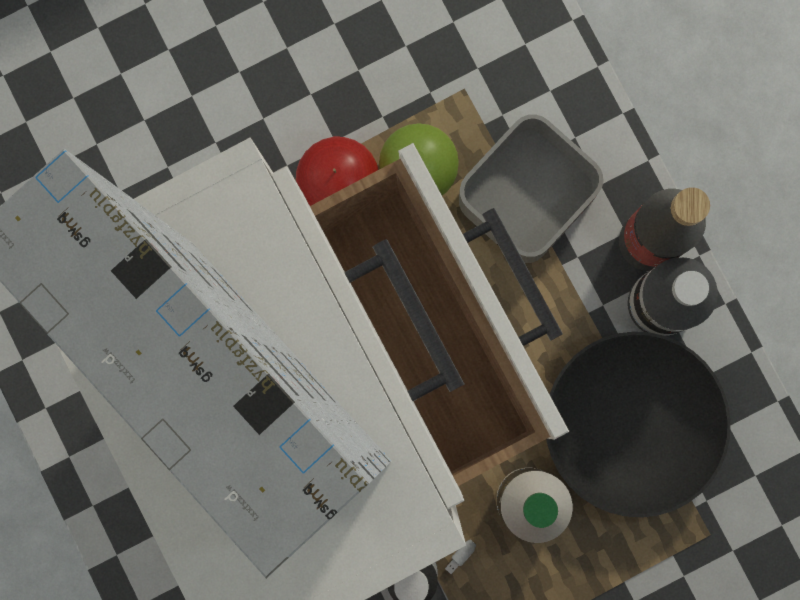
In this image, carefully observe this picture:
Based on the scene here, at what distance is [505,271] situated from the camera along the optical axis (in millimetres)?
1367

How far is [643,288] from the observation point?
4.144 feet

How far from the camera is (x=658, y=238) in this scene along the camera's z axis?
3.977 ft

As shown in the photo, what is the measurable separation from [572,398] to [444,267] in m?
0.364

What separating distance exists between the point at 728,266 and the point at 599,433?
0.972 meters

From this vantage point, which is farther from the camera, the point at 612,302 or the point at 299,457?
the point at 612,302

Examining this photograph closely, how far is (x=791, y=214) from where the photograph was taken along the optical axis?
2.241 meters

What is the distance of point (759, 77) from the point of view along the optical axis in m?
2.262

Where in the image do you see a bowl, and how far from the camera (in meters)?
(639, 424), 1.346 meters

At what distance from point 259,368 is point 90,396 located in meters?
0.325

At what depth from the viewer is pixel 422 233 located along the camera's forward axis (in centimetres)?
107.1

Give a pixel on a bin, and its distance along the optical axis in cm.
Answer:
[532,185], 137.0 cm

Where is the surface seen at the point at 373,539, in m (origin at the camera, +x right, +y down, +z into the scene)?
(-0.016, 0.143, 0.817)

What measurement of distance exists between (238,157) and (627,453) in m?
0.646

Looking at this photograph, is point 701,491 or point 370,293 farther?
point 701,491

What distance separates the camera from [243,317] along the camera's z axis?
2.228ft

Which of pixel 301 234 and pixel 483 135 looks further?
pixel 483 135

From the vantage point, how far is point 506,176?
1.372 metres

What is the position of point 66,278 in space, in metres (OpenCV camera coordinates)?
(-0.132, -0.008, 0.539)
